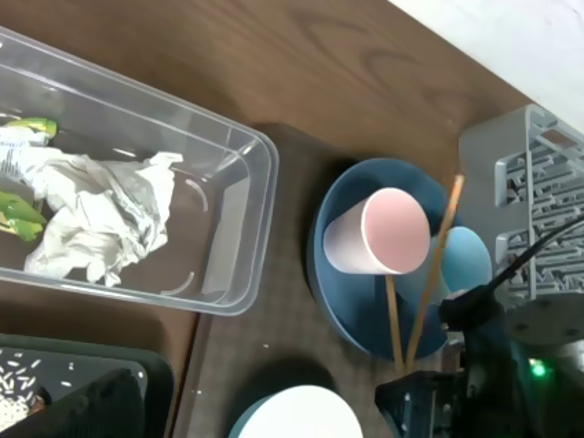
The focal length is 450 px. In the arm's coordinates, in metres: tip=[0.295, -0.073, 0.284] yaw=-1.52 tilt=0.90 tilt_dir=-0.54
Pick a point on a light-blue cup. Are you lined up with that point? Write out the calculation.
Light-blue cup: at (464, 267)
Spot straight below the gripper: (107, 356)
Error right in the picture ≈ 0.305 m
Error up in the picture ≈ 0.088 m
Picture right, in the arm's axes = (cos(yaw), sin(yaw)) = (cos(-1.52), sin(-1.52)) = (0.051, -0.999)
Picture up, in the arm's axes = (-sin(yaw), cos(yaw)) = (0.999, 0.051)
Move = error right × picture right + error up × picture up = 0.305 × (0.051, -0.999) + 0.088 × (0.999, 0.051) = (0.103, -0.300) m
Goal = tip + move = (0.295, -0.073) + (0.103, -0.300) = (0.398, -0.373) m
Length of the move = √(0.103² + (-0.300)²) = 0.317 m
Lined up (within 0.02 m)? 0.317 ≥ 0.02, so no
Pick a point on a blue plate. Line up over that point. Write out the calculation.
Blue plate: at (349, 294)
Spot straight below the gripper: (107, 356)
Error right in the picture ≈ 0.213 m
Error up in the picture ≈ 0.061 m
Picture right, in the arm's axes = (cos(yaw), sin(yaw)) = (cos(-1.52), sin(-1.52)) = (0.051, -0.999)
Picture up, in the arm's axes = (-sin(yaw), cos(yaw)) = (0.999, 0.051)
Move = error right × picture right + error up × picture up = 0.213 × (0.051, -0.999) + 0.061 × (0.999, 0.051) = (0.072, -0.210) m
Goal = tip + move = (0.295, -0.073) + (0.072, -0.210) = (0.367, -0.283) m
Length of the move = √(0.072² + (-0.210)²) = 0.222 m
Already lined up (within 0.02 m)? 0.222 ≥ 0.02, so no
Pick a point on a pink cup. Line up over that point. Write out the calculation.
Pink cup: at (376, 238)
Spot straight below the gripper: (107, 356)
Error right in the picture ≈ 0.180 m
Error up in the picture ≈ 0.098 m
Picture right, in the arm's axes = (cos(yaw), sin(yaw)) = (cos(-1.52), sin(-1.52)) = (0.051, -0.999)
Picture up, in the arm's axes = (-sin(yaw), cos(yaw)) = (0.999, 0.051)
Move = error right × picture right + error up × picture up = 0.180 × (0.051, -0.999) + 0.098 × (0.999, 0.051) = (0.107, -0.175) m
Goal = tip + move = (0.295, -0.073) + (0.107, -0.175) = (0.402, -0.248) m
Length of the move = √(0.107² + (-0.175)²) = 0.205 m
Already lined up (within 0.02 m)? 0.205 ≥ 0.02, so no
